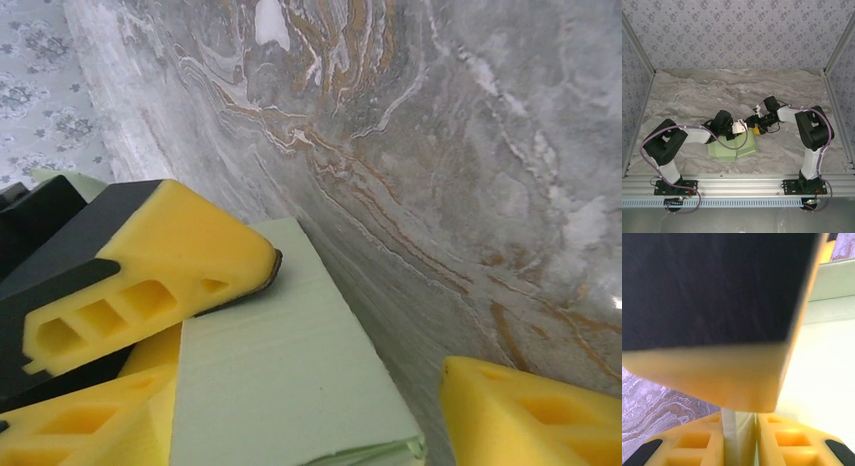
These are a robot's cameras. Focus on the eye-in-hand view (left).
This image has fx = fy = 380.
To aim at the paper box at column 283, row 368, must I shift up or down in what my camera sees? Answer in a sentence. In my own camera frame, to point at the paper box at column 283, row 368 I have to go up.
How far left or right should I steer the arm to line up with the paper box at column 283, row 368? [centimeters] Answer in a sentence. Centering the tool tip on the paper box at column 283, row 368 calls for a sideways translation of 0.7 cm left.
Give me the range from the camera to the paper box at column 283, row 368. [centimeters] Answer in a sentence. The paper box at column 283, row 368 sits 7.6 cm from the camera.
